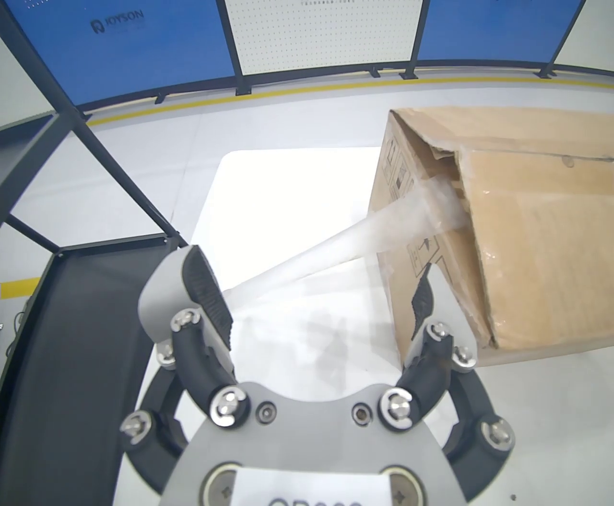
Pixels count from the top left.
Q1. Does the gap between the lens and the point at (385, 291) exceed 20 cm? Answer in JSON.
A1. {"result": true}

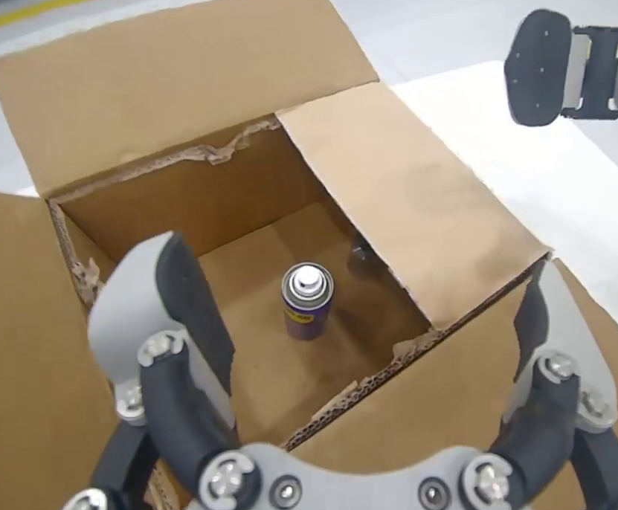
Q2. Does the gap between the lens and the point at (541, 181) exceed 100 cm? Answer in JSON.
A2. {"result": false}

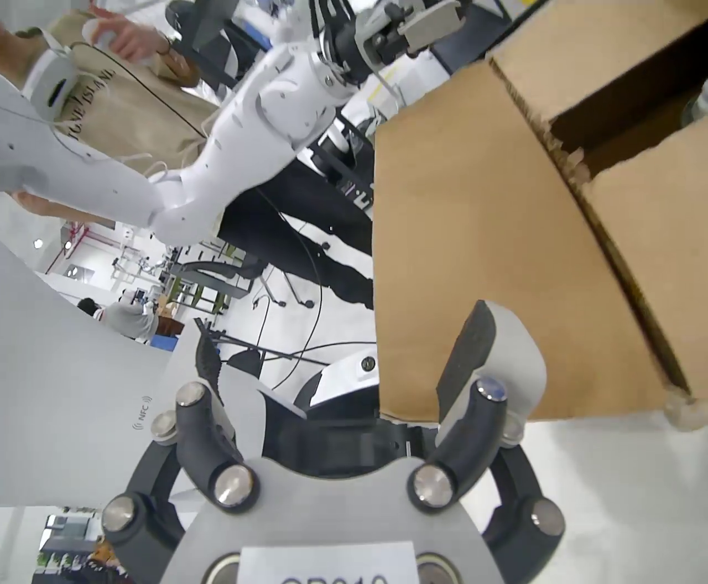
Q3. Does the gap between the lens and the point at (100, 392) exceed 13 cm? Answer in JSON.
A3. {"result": true}

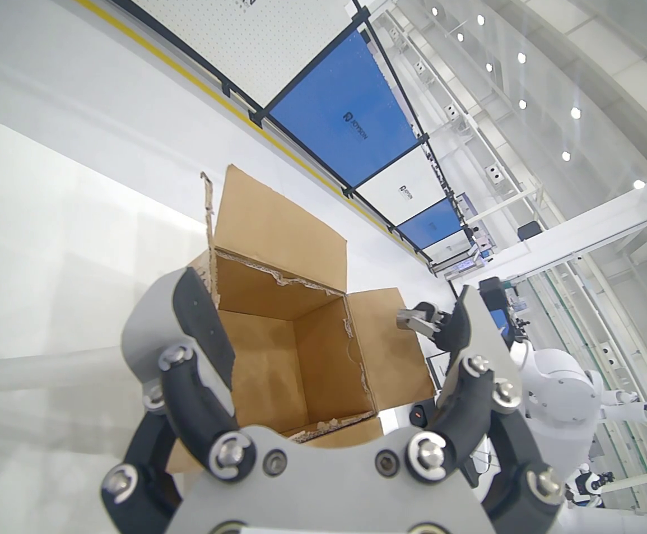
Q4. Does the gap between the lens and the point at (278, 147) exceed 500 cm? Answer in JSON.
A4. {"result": false}

